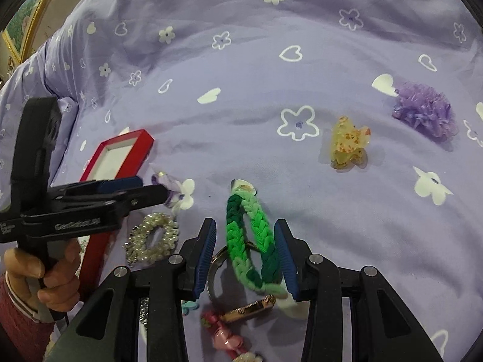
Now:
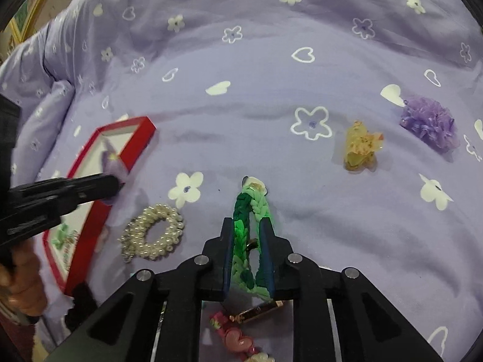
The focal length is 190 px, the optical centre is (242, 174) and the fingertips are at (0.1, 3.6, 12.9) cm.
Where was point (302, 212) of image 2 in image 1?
[289, 213]
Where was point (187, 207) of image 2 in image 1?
[182, 214]
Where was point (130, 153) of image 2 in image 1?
[131, 165]
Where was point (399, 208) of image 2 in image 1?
[391, 206]
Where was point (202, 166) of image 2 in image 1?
[194, 174]
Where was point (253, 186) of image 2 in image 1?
[242, 188]
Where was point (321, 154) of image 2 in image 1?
[308, 154]
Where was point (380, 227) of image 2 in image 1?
[372, 226]
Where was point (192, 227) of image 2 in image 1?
[186, 232]
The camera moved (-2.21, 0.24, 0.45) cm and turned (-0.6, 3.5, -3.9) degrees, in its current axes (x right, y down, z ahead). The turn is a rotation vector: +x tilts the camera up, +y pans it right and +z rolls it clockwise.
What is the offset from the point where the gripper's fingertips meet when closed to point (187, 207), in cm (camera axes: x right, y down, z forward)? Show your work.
Same point in image 1: (182, 214)
Lens distortion: too large to triangulate
Estimated depth ~ 17.3 cm
Right of the camera ~ -5.3 cm
Down from the camera ~ 3.1 cm
From the fingertips = (right, down, depth) - fingertips = (-5.3, 3.1, 17.3) - (0.1, 3.6, 12.9) = (-5.4, -0.5, 4.4) cm
Between the fingers? no
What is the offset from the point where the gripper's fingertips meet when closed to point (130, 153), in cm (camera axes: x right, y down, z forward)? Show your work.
Same point in image 1: (131, 165)
Lens distortion: too large to triangulate
Estimated depth ~ 22.9 cm
Right of the camera ~ -15.5 cm
Down from the camera ~ -2.9 cm
From the fingertips = (right, down, depth) - fingertips = (-15.5, -2.9, 22.9) - (0.1, 3.6, 12.9) = (-15.6, -6.5, 10.0) cm
Between the fingers? no
